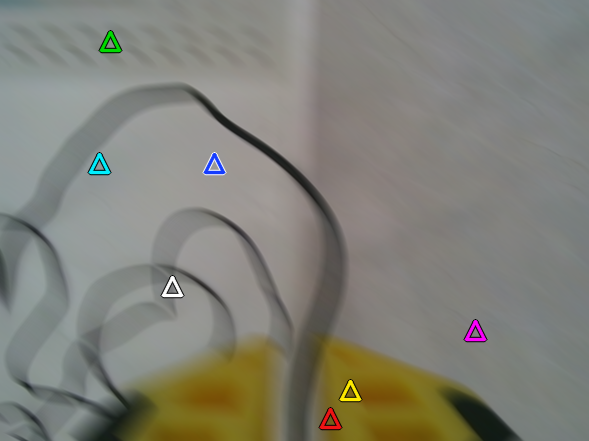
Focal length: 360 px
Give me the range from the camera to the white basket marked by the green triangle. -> 15.9 cm.
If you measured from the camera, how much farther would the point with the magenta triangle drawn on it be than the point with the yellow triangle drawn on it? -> 11.8 cm.
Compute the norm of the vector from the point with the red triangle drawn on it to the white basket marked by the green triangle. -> 17.2 cm.
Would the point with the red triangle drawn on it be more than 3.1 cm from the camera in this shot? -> Yes.
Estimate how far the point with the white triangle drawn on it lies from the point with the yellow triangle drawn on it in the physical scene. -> 14.0 cm.
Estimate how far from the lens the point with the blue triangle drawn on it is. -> 18.9 cm.
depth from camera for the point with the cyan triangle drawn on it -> 19.1 cm.
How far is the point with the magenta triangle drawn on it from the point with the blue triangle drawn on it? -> 15.9 cm.
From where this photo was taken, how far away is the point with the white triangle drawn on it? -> 18.6 cm.
